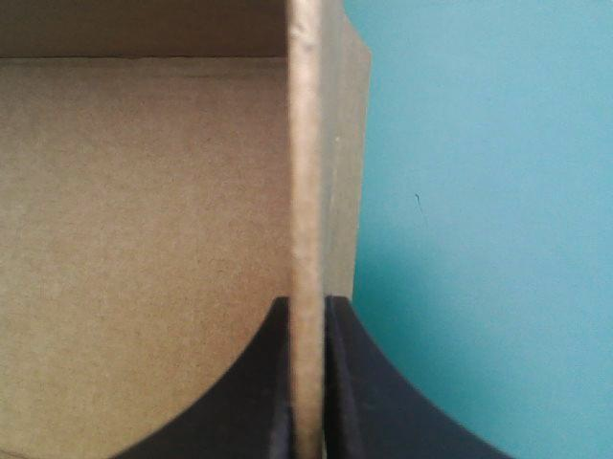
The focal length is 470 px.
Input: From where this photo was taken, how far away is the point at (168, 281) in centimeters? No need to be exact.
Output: about 18 centimeters
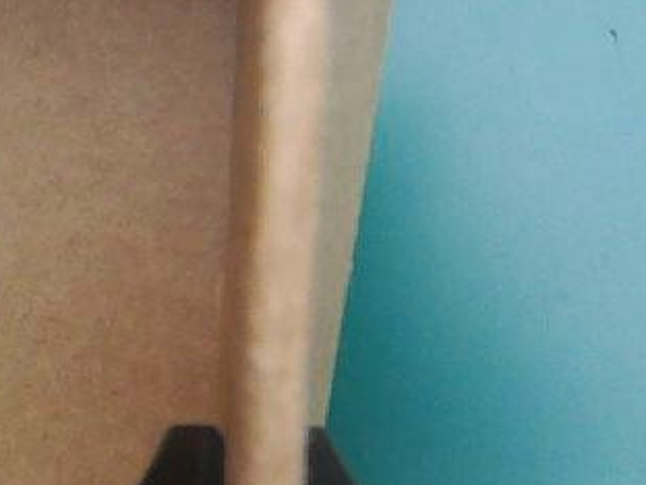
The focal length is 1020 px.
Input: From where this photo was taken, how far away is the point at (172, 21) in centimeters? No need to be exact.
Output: about 16 centimeters
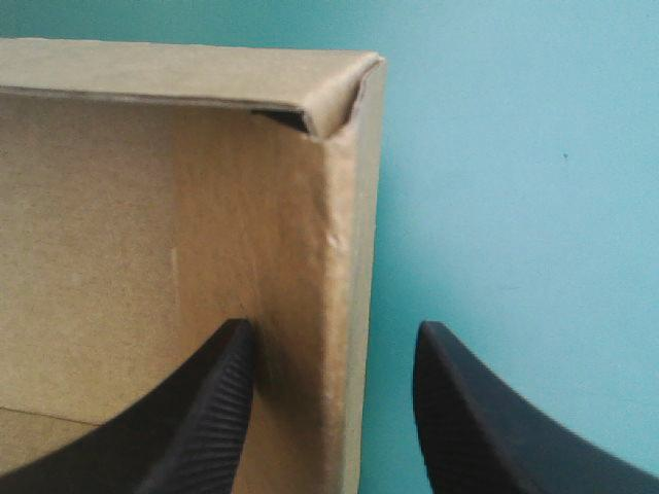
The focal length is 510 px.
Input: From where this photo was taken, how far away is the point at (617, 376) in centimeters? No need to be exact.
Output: about 23 centimeters
